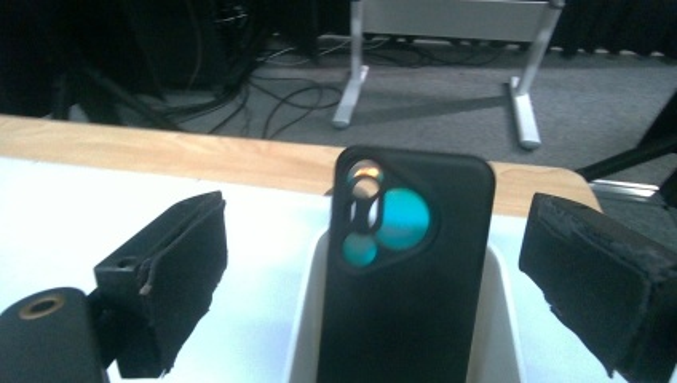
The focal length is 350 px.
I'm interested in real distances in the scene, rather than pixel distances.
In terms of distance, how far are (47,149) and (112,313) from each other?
487mm

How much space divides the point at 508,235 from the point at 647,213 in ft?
3.97

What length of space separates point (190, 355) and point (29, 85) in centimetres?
144.6

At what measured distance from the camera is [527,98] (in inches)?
59.23

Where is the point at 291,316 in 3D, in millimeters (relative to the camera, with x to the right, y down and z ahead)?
(-34, 93, 254)

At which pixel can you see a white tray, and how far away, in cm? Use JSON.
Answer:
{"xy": [502, 319], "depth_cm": 15.9}

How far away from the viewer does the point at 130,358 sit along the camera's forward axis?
0.218 feet

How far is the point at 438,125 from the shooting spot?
146.8cm

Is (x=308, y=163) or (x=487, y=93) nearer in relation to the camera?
(x=308, y=163)

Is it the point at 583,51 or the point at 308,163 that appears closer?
the point at 308,163

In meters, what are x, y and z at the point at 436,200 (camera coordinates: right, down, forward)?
(0.047, 0.005, 0.165)

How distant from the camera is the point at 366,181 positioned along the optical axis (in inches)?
6.70

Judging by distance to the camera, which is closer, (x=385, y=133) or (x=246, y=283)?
(x=246, y=283)

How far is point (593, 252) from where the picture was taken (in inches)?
2.82

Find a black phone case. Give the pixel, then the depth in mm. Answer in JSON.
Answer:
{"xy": [411, 264], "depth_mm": 169}

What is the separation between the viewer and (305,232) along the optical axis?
307 millimetres

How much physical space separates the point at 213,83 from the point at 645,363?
1.69 metres

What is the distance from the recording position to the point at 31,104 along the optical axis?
1.21 meters

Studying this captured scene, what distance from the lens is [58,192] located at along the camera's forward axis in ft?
1.15
